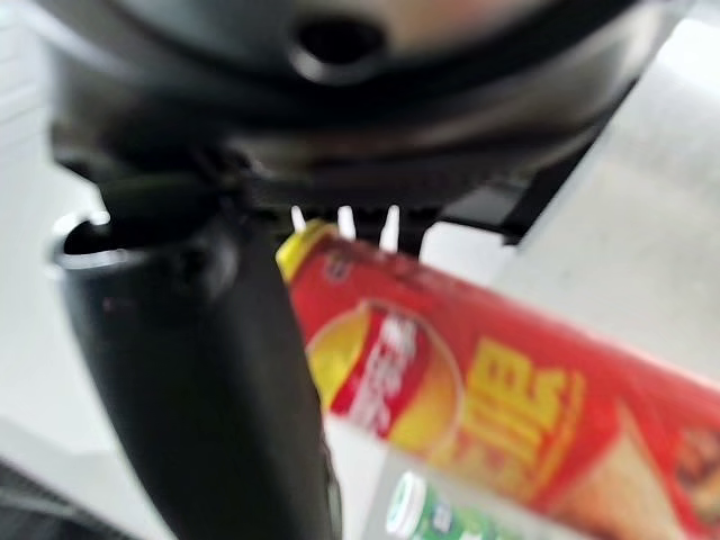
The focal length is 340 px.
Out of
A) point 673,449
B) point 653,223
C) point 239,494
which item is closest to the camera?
point 239,494

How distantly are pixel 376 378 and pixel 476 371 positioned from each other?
0.102 ft

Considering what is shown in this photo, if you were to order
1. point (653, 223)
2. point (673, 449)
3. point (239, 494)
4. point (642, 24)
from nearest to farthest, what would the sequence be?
point (642, 24), point (239, 494), point (673, 449), point (653, 223)

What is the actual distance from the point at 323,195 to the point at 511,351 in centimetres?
7.7

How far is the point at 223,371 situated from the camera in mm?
61

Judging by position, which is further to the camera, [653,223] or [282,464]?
[653,223]

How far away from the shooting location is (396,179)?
2.49 inches

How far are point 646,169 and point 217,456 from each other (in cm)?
43.7

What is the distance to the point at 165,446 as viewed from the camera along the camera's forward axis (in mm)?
61

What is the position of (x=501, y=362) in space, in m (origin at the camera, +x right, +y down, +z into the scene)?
(0.044, 0.025, 0.106)

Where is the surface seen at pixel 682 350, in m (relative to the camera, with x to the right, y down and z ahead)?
(0.211, 0.045, 0.220)

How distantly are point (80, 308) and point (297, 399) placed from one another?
0.139 ft

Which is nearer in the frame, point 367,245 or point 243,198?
point 243,198

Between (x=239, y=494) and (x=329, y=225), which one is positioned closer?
(x=239, y=494)

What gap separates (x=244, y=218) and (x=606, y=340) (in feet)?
0.392

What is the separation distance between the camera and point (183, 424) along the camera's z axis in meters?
0.061

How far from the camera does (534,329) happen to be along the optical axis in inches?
4.33

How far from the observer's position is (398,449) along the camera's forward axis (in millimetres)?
111

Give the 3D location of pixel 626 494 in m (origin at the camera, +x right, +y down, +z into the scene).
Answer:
(0.078, 0.062, 0.098)

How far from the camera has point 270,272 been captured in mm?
69

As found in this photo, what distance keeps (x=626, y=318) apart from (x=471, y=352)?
10.33 inches

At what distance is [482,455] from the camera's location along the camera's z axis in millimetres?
107

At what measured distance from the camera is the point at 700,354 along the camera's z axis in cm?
20.6
